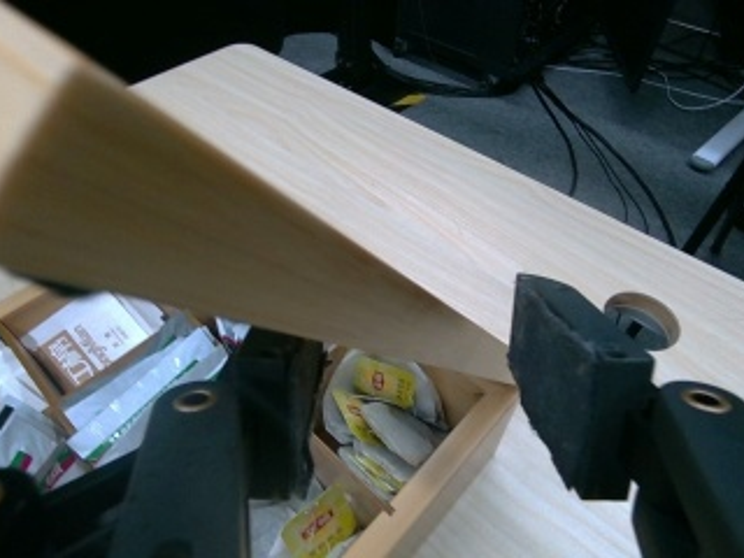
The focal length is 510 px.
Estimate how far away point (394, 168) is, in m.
0.46
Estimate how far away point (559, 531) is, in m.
0.26
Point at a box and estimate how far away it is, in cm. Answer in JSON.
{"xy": [477, 401], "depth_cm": 22.4}
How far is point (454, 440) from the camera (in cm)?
21.3
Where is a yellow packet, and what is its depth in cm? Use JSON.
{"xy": [382, 380], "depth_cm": 25.5}
